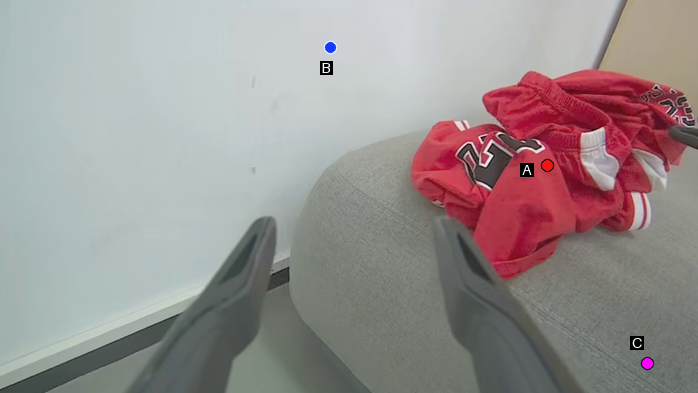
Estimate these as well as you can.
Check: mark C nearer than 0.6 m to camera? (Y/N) Y
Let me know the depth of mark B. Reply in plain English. In this image, the depth of mark B is roughly 0.568 m.
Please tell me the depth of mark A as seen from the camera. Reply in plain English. Mark A appears at a camera distance of 0.331 m.
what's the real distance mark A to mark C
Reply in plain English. Mark C lies at a distance from mark A of about 0.170 m.
